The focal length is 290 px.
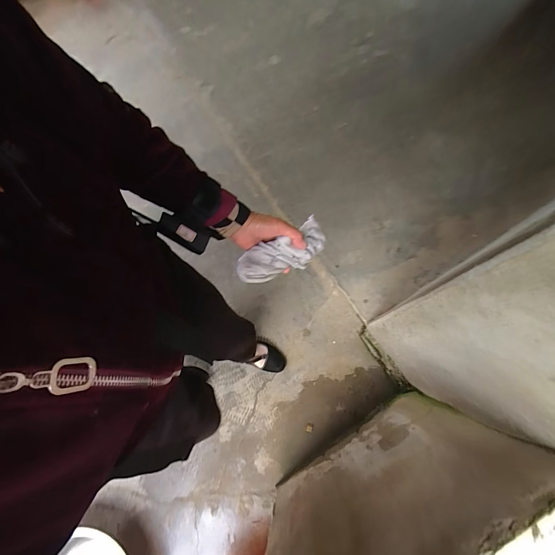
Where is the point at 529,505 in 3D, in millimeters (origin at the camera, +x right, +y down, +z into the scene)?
(347, 315, 404)

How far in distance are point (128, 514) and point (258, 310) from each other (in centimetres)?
83.0

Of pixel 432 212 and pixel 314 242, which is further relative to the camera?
pixel 432 212

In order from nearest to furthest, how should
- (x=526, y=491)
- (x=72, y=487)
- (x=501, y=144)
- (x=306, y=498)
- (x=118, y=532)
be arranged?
(x=72, y=487), (x=526, y=491), (x=306, y=498), (x=118, y=532), (x=501, y=144)

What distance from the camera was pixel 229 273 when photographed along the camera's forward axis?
1.191 metres

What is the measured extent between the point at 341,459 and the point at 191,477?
540 millimetres

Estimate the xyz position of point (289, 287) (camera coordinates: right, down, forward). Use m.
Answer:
(0.049, 0.038, 1.175)

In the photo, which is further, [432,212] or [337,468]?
[432,212]

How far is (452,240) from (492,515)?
1042 millimetres

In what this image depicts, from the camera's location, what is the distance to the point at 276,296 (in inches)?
46.03

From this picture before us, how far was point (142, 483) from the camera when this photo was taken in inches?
40.76

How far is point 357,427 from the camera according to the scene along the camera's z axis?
1.028 metres

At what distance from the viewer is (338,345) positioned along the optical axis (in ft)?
3.647

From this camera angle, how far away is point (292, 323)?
3.728 ft

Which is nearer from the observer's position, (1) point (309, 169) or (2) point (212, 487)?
(2) point (212, 487)

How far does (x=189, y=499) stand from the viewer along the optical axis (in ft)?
3.359

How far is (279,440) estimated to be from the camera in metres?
1.046

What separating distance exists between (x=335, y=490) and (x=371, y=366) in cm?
44.5

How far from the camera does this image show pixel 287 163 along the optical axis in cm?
121.3

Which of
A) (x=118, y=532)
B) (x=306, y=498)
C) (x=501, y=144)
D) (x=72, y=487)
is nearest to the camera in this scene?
(x=72, y=487)

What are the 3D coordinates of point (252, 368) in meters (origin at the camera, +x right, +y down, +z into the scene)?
(-0.095, 0.346, 1.108)

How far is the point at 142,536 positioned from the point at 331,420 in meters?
0.750

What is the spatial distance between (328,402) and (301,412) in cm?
10.4
